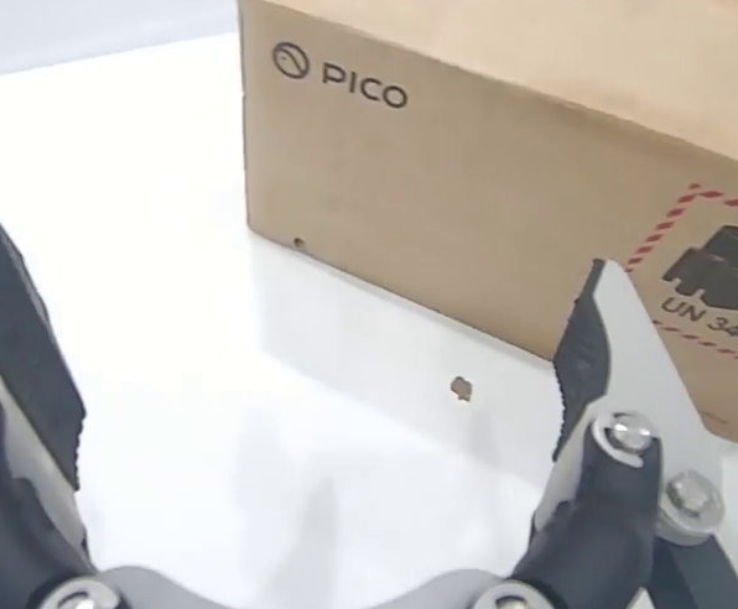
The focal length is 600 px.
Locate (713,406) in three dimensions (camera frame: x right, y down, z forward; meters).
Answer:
(0.172, 0.051, 0.322)

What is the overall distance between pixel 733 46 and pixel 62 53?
1545 mm

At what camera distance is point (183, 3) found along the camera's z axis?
153.7 cm

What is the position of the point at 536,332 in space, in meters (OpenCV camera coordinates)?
(0.089, 0.014, 0.333)

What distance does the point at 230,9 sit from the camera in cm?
155.3

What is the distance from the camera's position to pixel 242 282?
1.138ft

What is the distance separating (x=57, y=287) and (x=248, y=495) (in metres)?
0.163

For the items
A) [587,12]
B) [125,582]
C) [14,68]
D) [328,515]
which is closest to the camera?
[125,582]

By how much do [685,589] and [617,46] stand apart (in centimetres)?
20.6

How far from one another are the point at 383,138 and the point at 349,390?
13.5 cm

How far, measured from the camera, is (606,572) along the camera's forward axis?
0.249ft

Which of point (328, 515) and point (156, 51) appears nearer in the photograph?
point (328, 515)

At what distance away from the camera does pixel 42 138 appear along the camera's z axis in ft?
1.255

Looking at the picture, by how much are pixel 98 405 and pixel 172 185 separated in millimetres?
155

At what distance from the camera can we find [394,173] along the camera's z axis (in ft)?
0.913

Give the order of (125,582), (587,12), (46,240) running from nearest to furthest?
(125,582), (587,12), (46,240)

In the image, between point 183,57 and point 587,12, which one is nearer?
point 587,12

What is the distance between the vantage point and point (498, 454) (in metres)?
0.316

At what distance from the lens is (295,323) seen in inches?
13.33

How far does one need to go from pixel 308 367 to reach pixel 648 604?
0.189 metres

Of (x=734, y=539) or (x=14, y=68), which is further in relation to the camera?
(x=14, y=68)

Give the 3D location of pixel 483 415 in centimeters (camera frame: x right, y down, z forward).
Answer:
(5.9, 5.7, 32.7)

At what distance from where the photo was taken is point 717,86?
0.739ft
